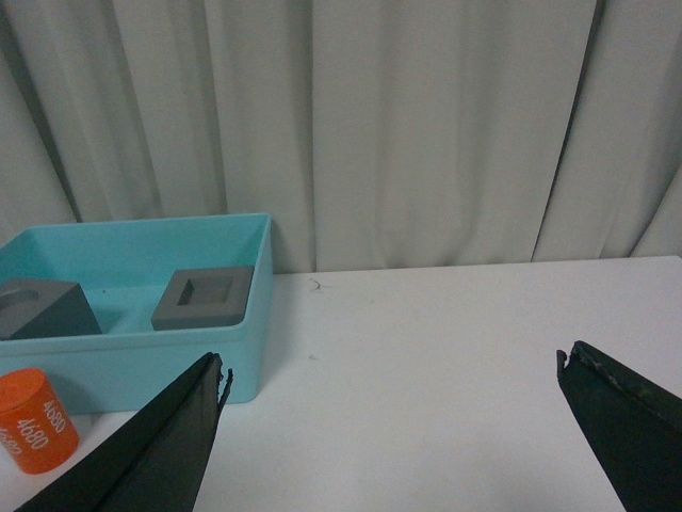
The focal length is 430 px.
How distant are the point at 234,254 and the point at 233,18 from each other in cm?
28.4

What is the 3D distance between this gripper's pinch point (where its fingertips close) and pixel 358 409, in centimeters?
33.2

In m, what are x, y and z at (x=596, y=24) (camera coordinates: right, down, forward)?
(0.273, -0.254, 0.451)

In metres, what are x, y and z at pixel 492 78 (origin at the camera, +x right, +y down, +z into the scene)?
(0.170, -0.206, 0.474)

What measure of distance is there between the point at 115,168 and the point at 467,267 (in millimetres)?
490

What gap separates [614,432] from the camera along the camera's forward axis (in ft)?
0.276

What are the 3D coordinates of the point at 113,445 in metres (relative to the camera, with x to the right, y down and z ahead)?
(-0.038, 0.031, 0.070)

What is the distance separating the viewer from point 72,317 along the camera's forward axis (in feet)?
1.487

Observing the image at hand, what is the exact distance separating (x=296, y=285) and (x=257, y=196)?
13.3 cm

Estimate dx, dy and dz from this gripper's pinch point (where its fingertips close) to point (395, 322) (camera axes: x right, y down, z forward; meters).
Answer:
(0.058, 0.053, 0.419)

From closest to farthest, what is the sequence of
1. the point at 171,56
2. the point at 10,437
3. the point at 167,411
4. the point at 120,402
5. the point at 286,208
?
the point at 167,411, the point at 10,437, the point at 120,402, the point at 171,56, the point at 286,208

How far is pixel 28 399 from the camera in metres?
0.325

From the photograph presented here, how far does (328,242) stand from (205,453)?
1.662 feet

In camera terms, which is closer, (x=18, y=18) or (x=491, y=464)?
(x=491, y=464)

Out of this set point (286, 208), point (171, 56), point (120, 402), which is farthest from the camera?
point (286, 208)

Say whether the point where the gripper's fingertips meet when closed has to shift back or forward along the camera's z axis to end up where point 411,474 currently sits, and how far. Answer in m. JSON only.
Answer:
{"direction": "forward", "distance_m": 0.250}

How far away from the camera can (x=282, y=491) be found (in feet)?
1.115

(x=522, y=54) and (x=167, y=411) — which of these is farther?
(x=522, y=54)

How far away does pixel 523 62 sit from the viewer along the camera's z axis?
460 mm

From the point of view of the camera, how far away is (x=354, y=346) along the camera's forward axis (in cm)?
48.4

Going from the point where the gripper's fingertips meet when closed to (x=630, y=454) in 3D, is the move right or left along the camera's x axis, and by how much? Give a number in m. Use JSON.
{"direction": "right", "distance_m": 0.047}

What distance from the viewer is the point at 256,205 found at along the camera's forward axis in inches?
21.88

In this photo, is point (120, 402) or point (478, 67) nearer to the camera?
point (120, 402)

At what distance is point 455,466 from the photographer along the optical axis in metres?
0.355

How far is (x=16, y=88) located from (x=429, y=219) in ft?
1.707

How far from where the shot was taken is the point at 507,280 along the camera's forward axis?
1.943 feet

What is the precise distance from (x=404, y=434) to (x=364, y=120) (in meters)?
0.338
